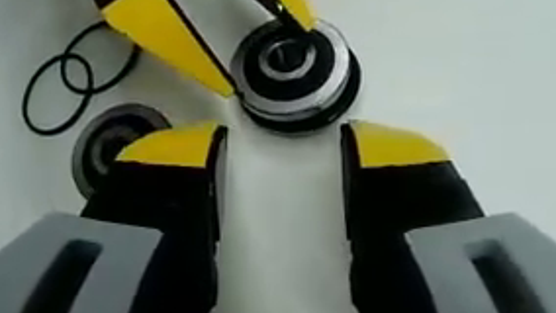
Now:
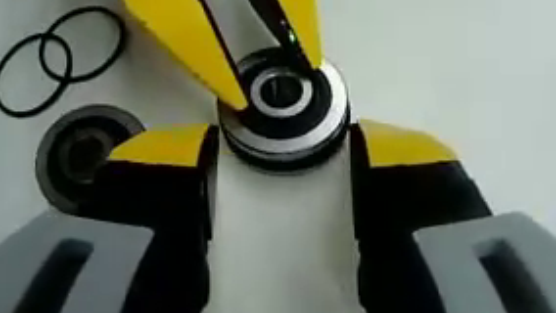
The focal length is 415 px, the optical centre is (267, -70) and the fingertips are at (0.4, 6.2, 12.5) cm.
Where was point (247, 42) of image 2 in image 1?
[241, 23]
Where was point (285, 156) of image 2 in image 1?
[300, 115]
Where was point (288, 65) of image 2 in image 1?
[287, 33]
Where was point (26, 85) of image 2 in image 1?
[53, 104]
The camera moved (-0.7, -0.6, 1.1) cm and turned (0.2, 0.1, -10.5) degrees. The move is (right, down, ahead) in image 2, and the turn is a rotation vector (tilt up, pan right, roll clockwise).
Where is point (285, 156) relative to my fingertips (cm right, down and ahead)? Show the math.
In image 1: (300, 115)
Lens distortion: too large to triangulate
Depth ~ 11.0 cm
Right of the camera ~ 0.6 cm
Down from the camera ~ 6.7 cm
Offset = (right, down, depth) - fingertips = (0.6, 6.7, 11.0) - (0.4, 6.2, 12.5) = (0.2, 0.5, -1.5) cm
Between the fingers? yes
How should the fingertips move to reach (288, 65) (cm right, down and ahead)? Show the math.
In image 1: (287, 33)
Lens distortion: too large to triangulate
Depth ~ 13.1 cm
Right of the camera = (x - centre x) * depth / focal length = (288 - 267) * 13.1 / 415 = 0.7 cm
Down from the camera = (y - centre y) * depth / focal length = (65 - (-70)) * 13.1 / 415 = 4.3 cm
Offset = (right, down, depth) - fingertips = (0.7, 4.3, 13.1) - (0.4, 6.2, 12.5) = (0.3, -1.9, 0.6) cm
Between the fingers? maybe
